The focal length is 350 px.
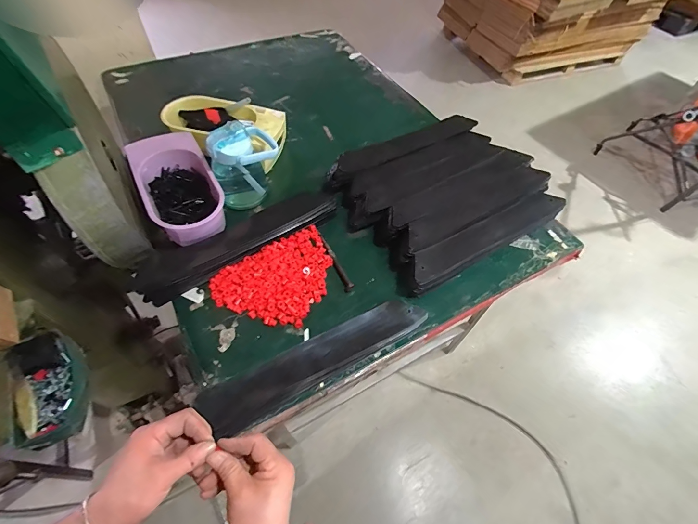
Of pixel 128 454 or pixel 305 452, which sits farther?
pixel 305 452

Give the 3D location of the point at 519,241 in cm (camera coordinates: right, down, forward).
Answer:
(38.2, -4.7, 77.9)

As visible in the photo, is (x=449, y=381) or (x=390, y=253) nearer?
(x=390, y=253)

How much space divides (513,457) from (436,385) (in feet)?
1.13

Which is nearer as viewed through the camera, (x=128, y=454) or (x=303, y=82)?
(x=128, y=454)

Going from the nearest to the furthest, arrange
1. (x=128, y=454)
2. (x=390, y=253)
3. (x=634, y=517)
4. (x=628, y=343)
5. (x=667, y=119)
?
(x=128, y=454), (x=390, y=253), (x=634, y=517), (x=628, y=343), (x=667, y=119)

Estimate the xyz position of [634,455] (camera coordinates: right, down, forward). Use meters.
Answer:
(0.973, 0.660, 1.188)

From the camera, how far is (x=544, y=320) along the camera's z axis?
1.59m

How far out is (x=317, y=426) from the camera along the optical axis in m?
1.28

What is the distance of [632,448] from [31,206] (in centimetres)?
182.8

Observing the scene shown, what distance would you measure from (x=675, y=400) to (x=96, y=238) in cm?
193.0

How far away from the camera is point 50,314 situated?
0.63 metres

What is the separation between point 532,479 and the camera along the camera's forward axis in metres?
1.18

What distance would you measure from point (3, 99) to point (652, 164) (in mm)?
2941

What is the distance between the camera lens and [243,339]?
62.5 centimetres

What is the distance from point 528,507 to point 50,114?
155.4 cm

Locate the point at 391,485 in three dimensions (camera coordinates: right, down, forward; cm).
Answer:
(14.7, 76.1, 119.1)

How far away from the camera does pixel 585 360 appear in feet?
4.77

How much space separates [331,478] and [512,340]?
910mm

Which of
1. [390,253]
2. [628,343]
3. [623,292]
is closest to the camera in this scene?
[390,253]

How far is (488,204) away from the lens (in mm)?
760

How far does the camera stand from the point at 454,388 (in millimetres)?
1393

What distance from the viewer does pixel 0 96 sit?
1.272 ft
